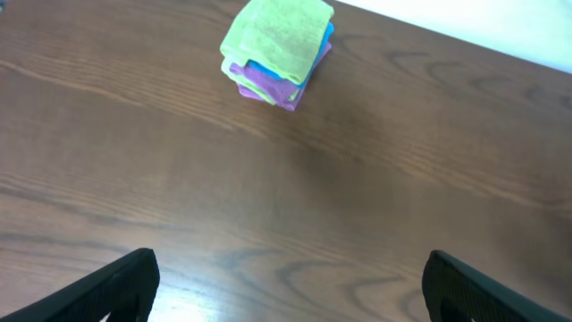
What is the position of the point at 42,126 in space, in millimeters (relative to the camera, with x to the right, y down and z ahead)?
(-401, -57, 469)

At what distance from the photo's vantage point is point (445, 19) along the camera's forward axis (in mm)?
639

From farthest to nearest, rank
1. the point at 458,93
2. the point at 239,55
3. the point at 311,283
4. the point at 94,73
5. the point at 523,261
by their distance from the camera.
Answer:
1. the point at 458,93
2. the point at 523,261
3. the point at 94,73
4. the point at 311,283
5. the point at 239,55

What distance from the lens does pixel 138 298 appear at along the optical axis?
0.085 meters

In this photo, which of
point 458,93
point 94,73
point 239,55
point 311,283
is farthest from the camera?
point 458,93

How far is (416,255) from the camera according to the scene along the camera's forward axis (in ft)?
1.674

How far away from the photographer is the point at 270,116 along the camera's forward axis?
1.750 feet

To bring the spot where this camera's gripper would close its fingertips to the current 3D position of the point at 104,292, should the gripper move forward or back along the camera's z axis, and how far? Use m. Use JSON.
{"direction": "back", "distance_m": 0.026}

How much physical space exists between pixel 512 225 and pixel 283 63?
52.9 centimetres

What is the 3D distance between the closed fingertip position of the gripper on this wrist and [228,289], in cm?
40.4

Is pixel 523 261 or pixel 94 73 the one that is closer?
pixel 94 73

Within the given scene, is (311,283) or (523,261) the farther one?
(523,261)

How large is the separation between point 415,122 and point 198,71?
43.0cm

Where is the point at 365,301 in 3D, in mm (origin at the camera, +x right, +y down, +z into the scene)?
(129, 232, 477)

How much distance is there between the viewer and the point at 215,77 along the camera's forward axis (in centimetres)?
53.7

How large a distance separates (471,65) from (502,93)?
0.091 meters

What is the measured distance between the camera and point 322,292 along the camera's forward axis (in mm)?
471

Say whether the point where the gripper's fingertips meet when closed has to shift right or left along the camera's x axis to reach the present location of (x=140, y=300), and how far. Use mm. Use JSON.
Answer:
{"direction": "left", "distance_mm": 43}

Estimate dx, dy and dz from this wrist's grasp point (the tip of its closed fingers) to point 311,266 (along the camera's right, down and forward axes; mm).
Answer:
(39, 139, 384)

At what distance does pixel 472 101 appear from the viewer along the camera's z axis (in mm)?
612

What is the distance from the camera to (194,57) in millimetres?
540

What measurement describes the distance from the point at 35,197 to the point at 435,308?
0.560 meters

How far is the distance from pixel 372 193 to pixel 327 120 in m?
0.158

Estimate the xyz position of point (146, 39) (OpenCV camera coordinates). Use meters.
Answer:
(-0.264, -0.226, 0.534)

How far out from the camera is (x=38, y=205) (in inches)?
17.31

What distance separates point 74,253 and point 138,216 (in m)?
0.101

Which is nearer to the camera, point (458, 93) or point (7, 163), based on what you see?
point (7, 163)
